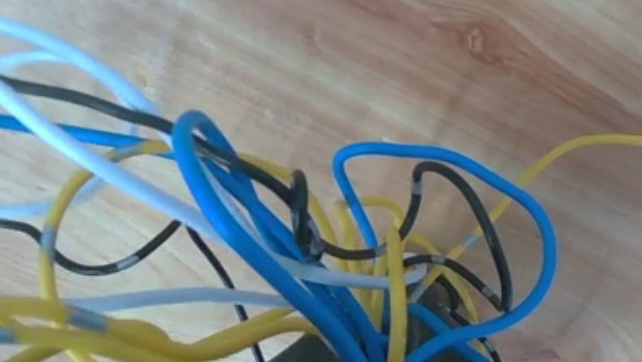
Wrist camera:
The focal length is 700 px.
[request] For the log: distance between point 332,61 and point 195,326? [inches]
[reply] Roughly 2.9 inches in a straight line.
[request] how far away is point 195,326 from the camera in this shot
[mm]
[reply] The camera is 167 millimeters from point 195,326.
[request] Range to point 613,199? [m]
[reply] Its depth is about 0.131 meters.
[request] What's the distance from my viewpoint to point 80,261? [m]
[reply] It's about 0.167 meters away.
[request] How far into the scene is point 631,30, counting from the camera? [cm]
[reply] Roughly 11.8 centimeters.
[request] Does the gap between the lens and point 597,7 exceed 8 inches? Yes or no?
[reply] no
